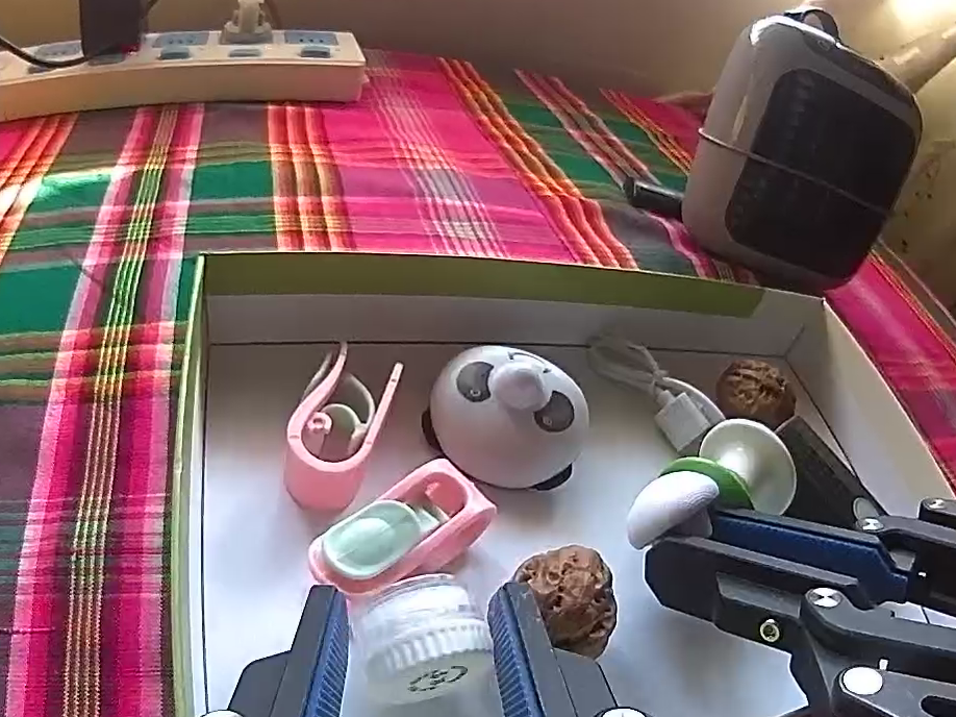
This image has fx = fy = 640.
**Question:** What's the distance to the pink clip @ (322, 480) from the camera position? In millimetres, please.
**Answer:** ~151 millimetres

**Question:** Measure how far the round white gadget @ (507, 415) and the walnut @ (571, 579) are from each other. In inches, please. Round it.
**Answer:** ~2 inches

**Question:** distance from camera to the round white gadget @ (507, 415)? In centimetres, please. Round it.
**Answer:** ~17 centimetres

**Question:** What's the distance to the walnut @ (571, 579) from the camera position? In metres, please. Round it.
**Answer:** ~0.13 metres

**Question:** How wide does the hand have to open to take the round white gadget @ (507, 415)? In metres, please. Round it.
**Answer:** ~0.04 metres

